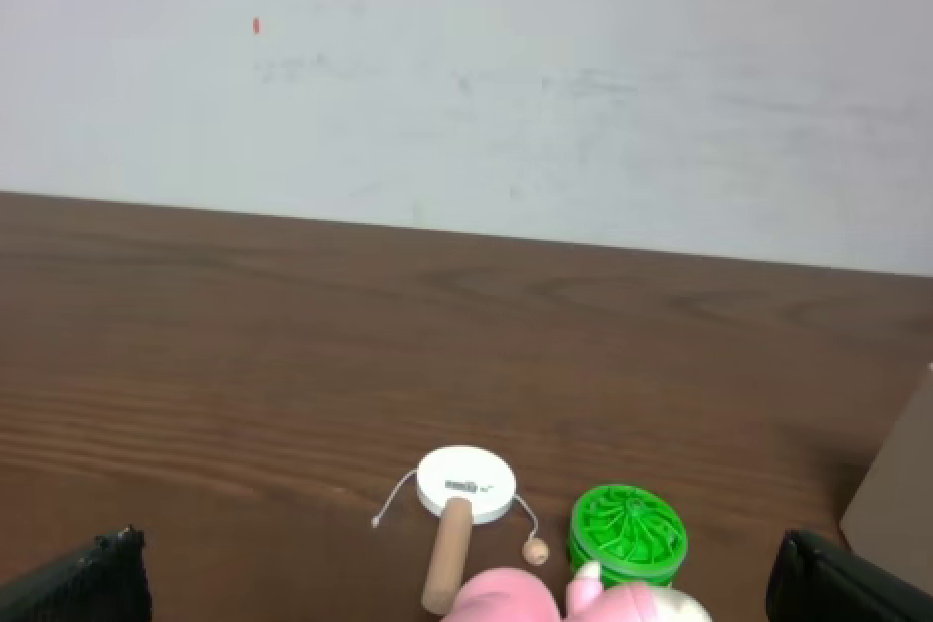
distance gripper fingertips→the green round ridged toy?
I estimate 21.9 centimeters.
